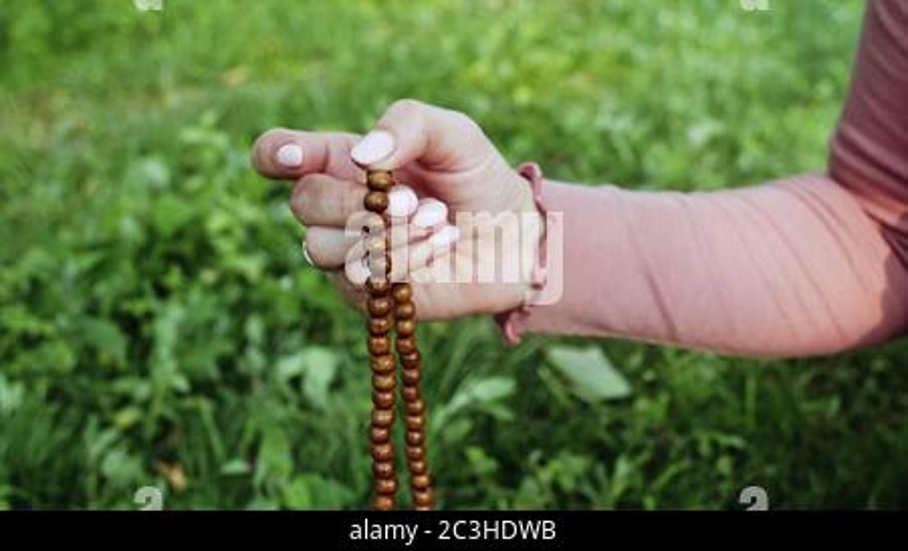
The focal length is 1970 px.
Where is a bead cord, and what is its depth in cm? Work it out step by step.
Position in the image: (384, 362)
Opposite edges: (376, 172), (416, 507)
Apparent size = sqrt((416 - 376)^2 + (507 - 172)^2) = 337 px
True size ≈ 13.8 cm
Distance from the camera = focal length * true size / apparent size = 1970 * 13.8 / 337 = 80.7 cm
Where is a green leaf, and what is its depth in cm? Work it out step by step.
Position in the image: (590, 374)
Opposite edges: (549, 350), (628, 394)
Apparent size = sqrt((628 - 549)^2 + (394 - 350)^2) = 90 px
True size ≈ 5.8 cm
Distance from the camera = focal length * true size / apparent size = 1970 * 5.8 / 90 = 127.0 cm
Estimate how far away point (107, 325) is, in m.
1.271
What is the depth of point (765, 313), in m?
0.996
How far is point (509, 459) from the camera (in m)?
1.191
